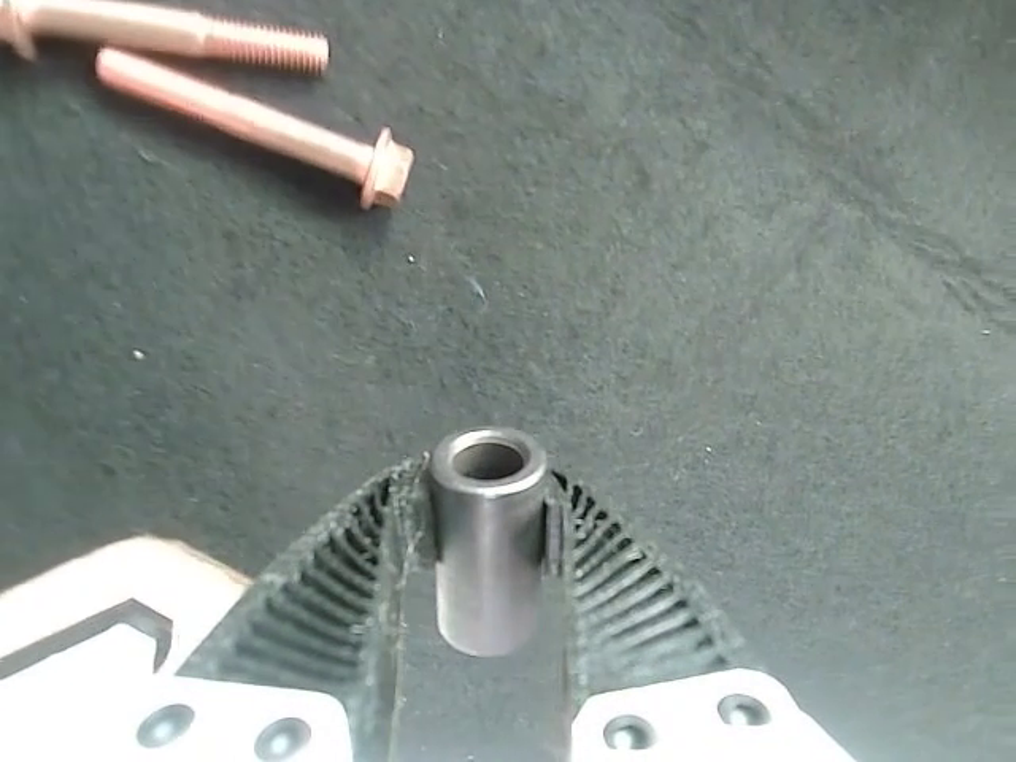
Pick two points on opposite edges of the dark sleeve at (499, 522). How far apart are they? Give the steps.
Actual size ≈ 4.2 cm
Edges: (495, 430), (507, 655)
Size in the image = √((507 − 495)² + (655 − 430)²) = 225 px
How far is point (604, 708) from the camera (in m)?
0.077
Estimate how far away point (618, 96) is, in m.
0.221
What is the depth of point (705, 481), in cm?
23.6
